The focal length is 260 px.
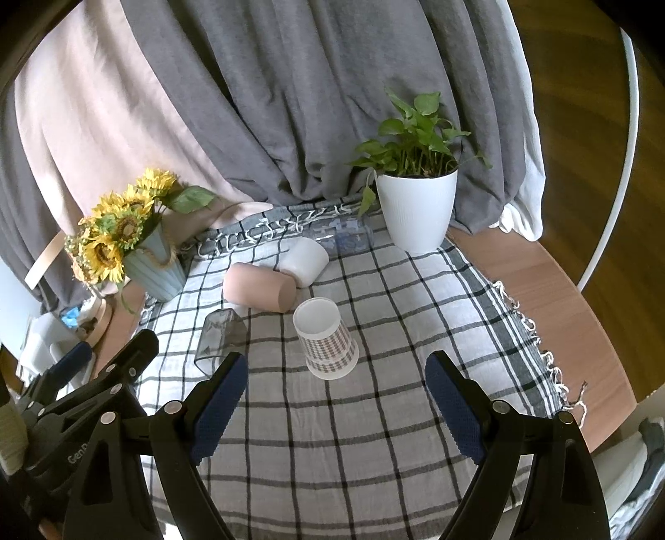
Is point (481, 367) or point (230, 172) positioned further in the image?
point (230, 172)

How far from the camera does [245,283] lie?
14.70 inches

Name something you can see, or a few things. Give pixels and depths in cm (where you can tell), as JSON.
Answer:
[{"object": "white plant pot", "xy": [416, 212], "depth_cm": 36.6}, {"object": "checked paper cup", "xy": [326, 343], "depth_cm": 26.2}, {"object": "clear bottle", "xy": [345, 235]}]

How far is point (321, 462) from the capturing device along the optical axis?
235 millimetres

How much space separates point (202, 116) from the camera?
1.158 feet

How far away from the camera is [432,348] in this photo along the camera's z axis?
307 millimetres

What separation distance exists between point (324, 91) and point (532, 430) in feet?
1.536

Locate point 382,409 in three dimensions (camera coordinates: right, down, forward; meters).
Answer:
(0.055, 0.142, 0.267)

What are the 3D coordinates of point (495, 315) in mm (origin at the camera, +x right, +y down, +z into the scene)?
(229, 42, 314)

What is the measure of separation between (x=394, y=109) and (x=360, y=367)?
0.441 m

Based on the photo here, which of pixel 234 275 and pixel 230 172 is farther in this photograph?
pixel 230 172

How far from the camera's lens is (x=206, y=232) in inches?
21.77

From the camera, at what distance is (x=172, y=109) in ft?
1.230

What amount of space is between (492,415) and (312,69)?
46.2 centimetres

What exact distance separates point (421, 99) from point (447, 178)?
0.139m

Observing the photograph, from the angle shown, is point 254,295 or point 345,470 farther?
point 254,295

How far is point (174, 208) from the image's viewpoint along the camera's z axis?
16.00 inches

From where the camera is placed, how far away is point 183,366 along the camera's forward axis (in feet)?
1.162
